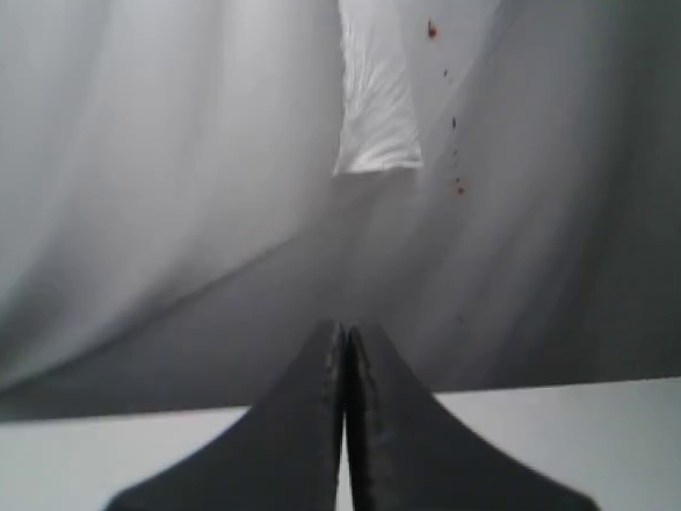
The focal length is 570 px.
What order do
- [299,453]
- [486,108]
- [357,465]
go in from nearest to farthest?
[299,453] < [357,465] < [486,108]

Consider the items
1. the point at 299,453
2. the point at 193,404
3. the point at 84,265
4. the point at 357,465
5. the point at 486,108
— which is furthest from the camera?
the point at 193,404

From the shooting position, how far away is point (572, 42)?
76.0cm

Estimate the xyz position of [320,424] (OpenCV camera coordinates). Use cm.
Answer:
(-0.3, 2.2, 7.6)

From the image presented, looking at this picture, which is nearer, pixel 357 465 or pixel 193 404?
pixel 357 465

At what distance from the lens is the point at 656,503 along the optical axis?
56.5 cm

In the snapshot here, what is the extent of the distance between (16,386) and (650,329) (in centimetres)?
116.7

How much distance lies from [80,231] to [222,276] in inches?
9.12

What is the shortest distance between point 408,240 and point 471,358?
0.912 feet

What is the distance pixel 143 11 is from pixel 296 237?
39.7cm

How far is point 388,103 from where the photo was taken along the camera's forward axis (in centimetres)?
77.1

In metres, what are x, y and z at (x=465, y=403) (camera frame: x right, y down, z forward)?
(0.152, 0.178, 0.705)

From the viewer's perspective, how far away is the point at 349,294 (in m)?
1.001

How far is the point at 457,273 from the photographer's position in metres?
0.979

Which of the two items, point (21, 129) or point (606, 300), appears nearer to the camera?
point (21, 129)

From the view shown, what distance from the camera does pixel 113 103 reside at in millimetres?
781

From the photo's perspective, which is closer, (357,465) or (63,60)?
(357,465)

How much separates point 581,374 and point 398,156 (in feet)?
1.902

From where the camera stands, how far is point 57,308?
1.004 metres

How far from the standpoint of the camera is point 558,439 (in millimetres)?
642

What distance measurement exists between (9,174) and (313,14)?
1.628 ft

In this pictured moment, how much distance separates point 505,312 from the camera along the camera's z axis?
3.323 feet

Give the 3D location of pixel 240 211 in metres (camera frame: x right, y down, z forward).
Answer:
(-0.157, -0.069, 0.898)
